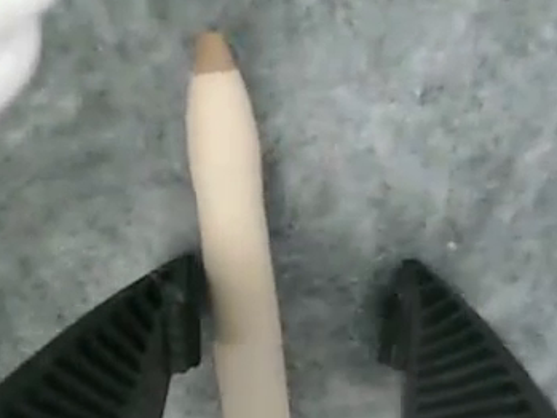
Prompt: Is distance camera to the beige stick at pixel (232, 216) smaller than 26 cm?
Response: yes

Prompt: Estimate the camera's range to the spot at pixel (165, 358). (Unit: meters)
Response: approx. 0.109 m

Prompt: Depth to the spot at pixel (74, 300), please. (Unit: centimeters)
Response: approx. 11.9 cm

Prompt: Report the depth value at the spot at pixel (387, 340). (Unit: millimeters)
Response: approx. 117 mm

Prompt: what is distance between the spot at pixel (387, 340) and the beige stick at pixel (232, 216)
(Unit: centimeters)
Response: approx. 3.2 cm

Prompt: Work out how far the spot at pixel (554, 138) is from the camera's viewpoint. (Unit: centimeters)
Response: approx. 11.8 cm

